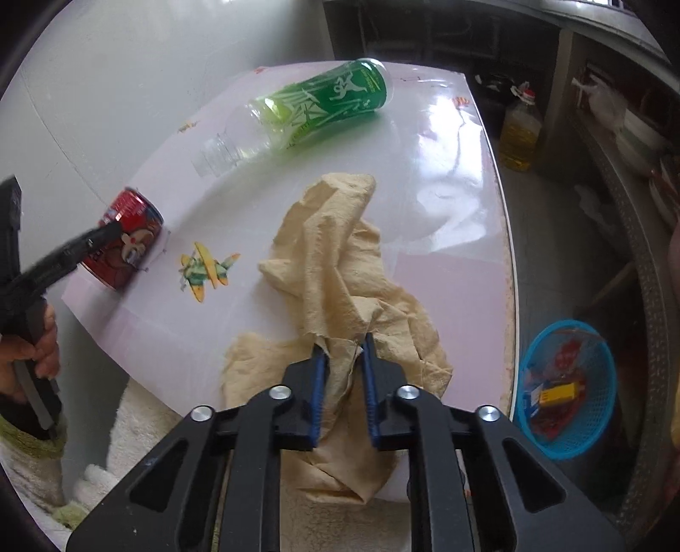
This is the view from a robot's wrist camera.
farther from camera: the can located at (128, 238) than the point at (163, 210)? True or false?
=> false
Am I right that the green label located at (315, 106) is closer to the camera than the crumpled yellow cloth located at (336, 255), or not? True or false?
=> false
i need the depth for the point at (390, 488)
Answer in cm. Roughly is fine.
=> 11 cm
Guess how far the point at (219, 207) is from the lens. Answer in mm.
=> 217 mm
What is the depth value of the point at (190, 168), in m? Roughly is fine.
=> 0.28 m
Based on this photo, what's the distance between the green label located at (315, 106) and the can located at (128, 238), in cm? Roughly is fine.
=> 23 cm
